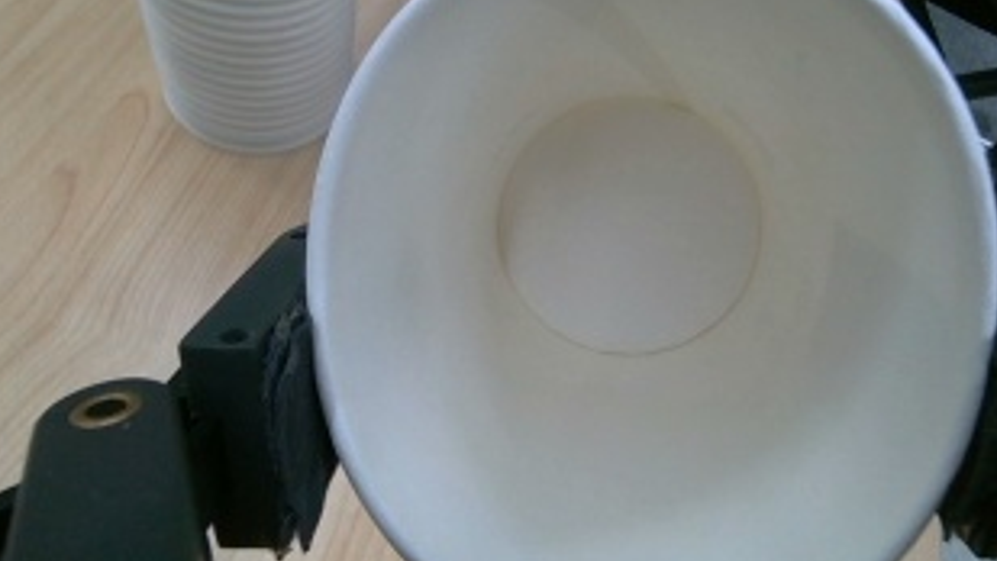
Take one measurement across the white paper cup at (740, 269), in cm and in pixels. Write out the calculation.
True span ≈ 7.4 cm
Endpoints: (311, 269), (995, 269)
Span in the image = 995 − 311 = 684 px
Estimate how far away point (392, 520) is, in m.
0.078
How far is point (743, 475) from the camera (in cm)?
9.0
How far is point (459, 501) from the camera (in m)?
0.085
